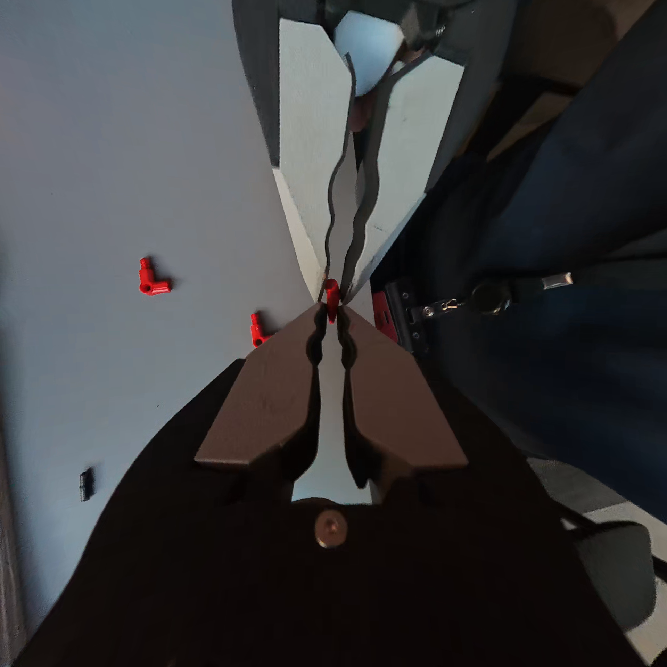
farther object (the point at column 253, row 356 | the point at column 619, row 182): the point at column 619, row 182
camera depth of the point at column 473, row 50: 96 mm
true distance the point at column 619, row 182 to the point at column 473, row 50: 134 mm
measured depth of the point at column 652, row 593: 281 mm
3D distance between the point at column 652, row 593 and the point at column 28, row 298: 590 mm
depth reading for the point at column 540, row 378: 194 mm
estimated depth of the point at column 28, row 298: 169 mm
